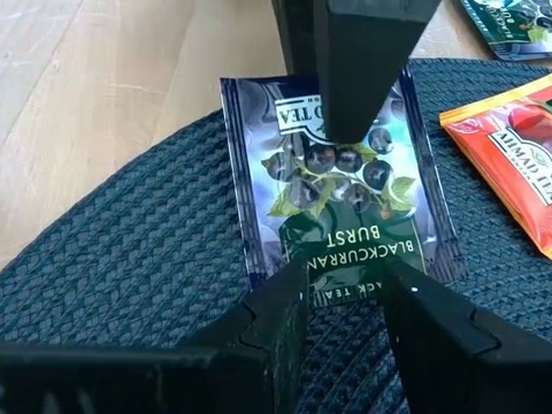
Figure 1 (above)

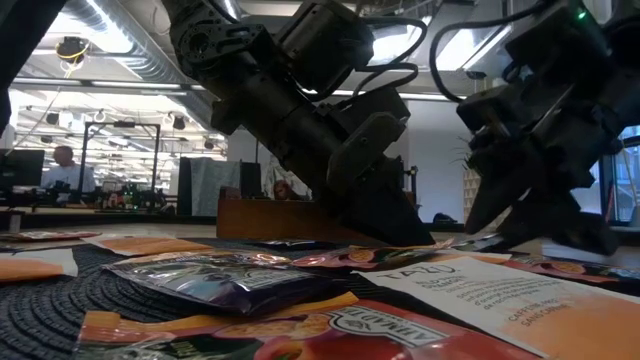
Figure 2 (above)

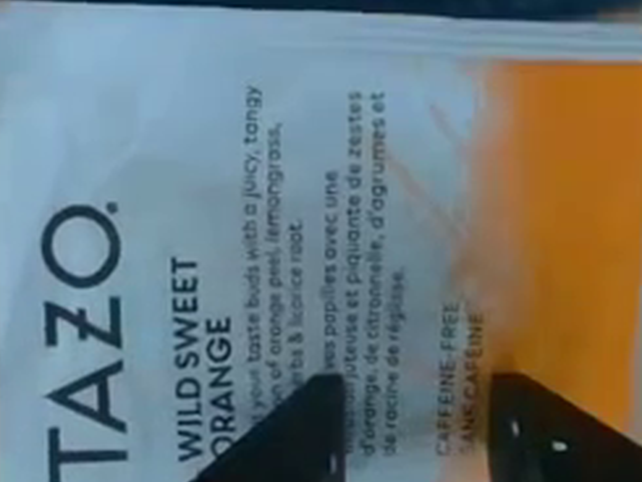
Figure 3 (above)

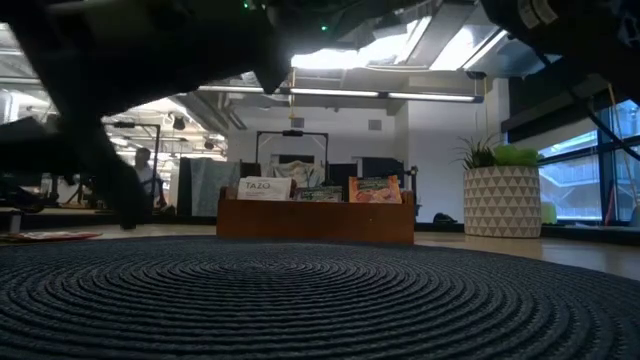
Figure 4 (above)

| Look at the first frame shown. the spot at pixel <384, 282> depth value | 9.3 centimeters |
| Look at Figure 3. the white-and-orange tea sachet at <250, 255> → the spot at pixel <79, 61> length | 3.1 centimeters |
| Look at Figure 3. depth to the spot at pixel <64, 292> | 10.1 centimeters |
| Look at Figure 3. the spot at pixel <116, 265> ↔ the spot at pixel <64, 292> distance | 0.7 centimeters |
